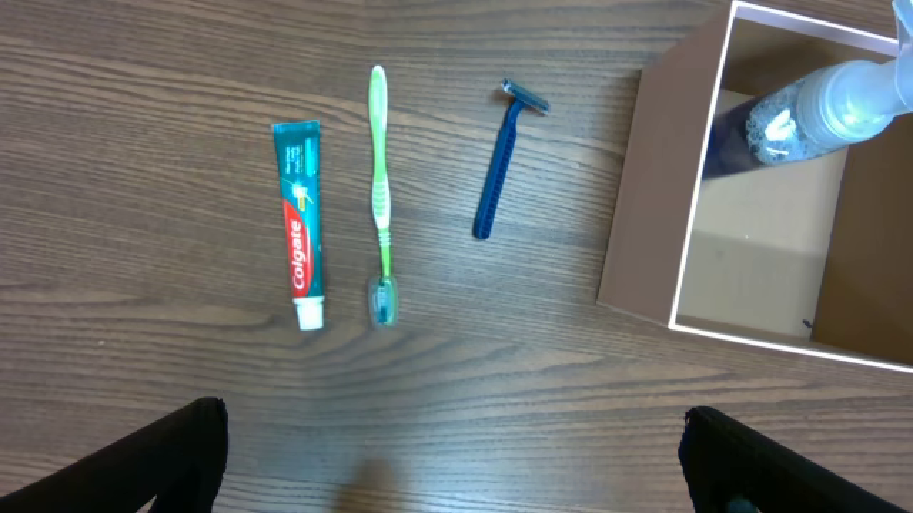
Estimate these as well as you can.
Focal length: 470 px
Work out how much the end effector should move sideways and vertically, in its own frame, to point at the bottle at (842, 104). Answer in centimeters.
19.4 right and 4.0 up
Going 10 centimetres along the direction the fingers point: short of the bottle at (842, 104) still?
Yes
